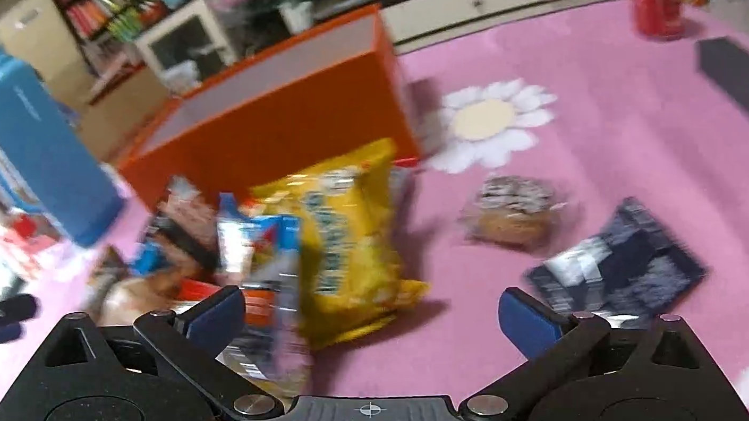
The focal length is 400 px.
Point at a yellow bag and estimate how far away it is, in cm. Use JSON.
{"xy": [354, 291], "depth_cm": 20.9}
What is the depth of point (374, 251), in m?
0.211
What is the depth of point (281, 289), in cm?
20.7
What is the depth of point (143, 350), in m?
0.077
